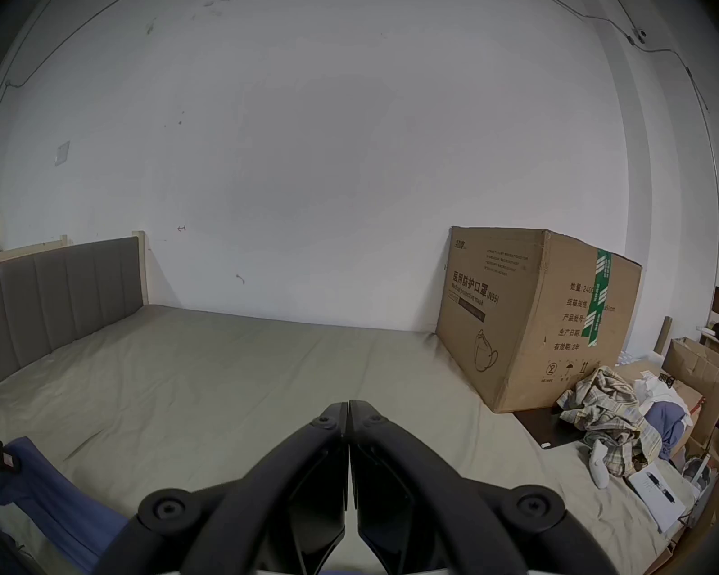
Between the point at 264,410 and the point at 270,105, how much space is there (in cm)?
120.0

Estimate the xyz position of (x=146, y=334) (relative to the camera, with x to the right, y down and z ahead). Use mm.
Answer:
(-830, 177, 760)

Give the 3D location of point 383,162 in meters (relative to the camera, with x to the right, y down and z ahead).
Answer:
(0.104, -0.535, 1.014)

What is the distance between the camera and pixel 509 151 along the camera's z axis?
1.000m

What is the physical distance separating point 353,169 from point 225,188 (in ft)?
1.918

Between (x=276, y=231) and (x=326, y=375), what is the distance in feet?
2.183

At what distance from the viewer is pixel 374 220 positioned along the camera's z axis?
42.13 inches

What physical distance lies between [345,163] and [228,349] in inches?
34.12

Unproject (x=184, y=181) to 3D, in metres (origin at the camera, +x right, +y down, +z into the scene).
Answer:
(-0.838, -0.518, 0.979)

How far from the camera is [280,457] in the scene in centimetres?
6.3

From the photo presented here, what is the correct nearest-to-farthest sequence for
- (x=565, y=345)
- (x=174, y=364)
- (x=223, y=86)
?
1. (x=565, y=345)
2. (x=174, y=364)
3. (x=223, y=86)

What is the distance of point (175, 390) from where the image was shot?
1.688ft

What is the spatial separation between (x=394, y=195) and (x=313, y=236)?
389 millimetres

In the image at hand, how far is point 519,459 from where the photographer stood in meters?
0.415

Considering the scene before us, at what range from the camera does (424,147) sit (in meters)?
1.001

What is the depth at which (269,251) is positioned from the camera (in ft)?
3.545

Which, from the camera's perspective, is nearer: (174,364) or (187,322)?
(174,364)

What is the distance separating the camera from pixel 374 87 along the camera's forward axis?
0.926 m

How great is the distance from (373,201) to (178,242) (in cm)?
95.2

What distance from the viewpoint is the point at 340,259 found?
1.102 meters

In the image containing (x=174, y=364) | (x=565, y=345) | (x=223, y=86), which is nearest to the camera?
(x=565, y=345)

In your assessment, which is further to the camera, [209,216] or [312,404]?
[209,216]

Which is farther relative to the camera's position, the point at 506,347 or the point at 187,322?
the point at 187,322
